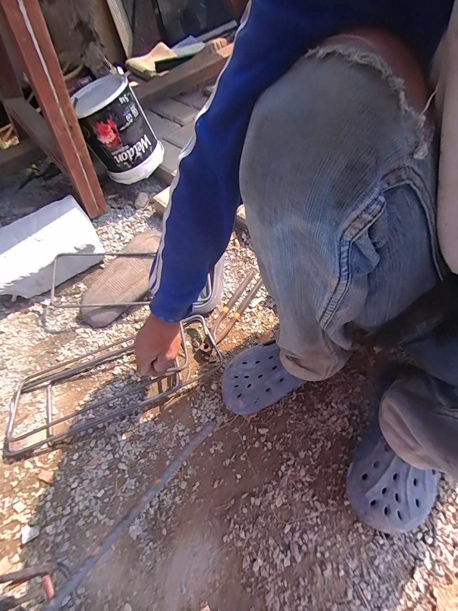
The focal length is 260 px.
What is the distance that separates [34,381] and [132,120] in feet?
2.146

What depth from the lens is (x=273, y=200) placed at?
0.183m

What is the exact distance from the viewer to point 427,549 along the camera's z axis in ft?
1.225

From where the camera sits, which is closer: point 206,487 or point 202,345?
point 206,487

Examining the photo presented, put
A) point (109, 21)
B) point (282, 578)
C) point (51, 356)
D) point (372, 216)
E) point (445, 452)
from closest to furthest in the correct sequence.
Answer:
point (372, 216) < point (445, 452) < point (282, 578) < point (51, 356) < point (109, 21)

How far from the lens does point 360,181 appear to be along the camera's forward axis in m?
0.152

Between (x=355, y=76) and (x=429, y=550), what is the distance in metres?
0.572

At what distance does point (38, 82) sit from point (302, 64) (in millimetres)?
662

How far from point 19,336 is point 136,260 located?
31.5cm

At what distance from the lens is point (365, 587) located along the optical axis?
0.359 m

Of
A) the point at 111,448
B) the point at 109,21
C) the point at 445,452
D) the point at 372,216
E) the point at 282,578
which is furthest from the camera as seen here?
the point at 109,21

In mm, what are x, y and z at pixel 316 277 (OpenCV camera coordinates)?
(77, -24, 229)

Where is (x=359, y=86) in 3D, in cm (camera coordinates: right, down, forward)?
(6.8, -11.4, 13.6)

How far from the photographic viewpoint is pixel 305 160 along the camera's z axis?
0.158m

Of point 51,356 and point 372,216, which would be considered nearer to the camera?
point 372,216

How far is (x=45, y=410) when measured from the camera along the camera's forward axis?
1.699ft

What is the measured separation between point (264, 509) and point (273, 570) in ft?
0.232

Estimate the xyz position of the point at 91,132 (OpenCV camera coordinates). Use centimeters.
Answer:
(-32.8, -41.4, 62.1)

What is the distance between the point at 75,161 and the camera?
2.049 ft

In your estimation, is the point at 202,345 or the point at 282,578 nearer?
the point at 282,578

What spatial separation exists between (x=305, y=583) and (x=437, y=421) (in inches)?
11.75

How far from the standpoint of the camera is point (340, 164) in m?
0.156

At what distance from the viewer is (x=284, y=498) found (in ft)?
1.371
